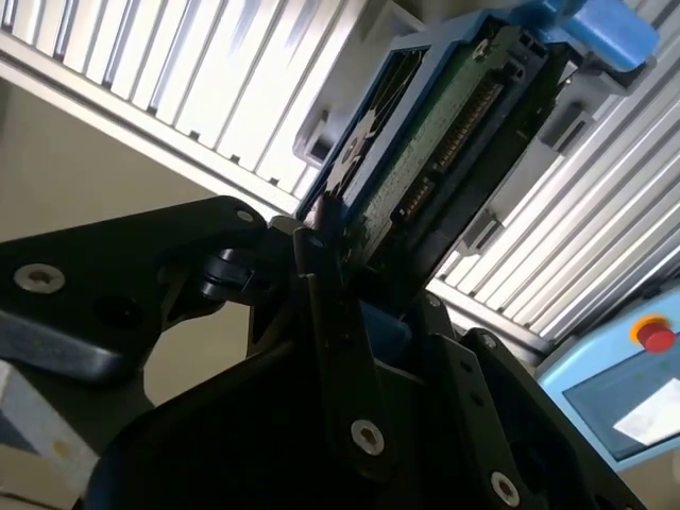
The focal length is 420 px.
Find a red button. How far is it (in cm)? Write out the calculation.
Position in the image: (655, 335)
Opposite edges: (644, 348), (666, 326)
Apparent size = sqrt((666 - 644)^2 + (348 - 326)^2) = 31 px
Real size ≈ 2.9 cm
Distance = focal length * real size / apparent size = 420 * 2.9 / 31 = 39.3 cm
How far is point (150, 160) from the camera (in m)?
0.394
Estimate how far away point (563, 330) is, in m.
0.468
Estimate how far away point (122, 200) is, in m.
0.414
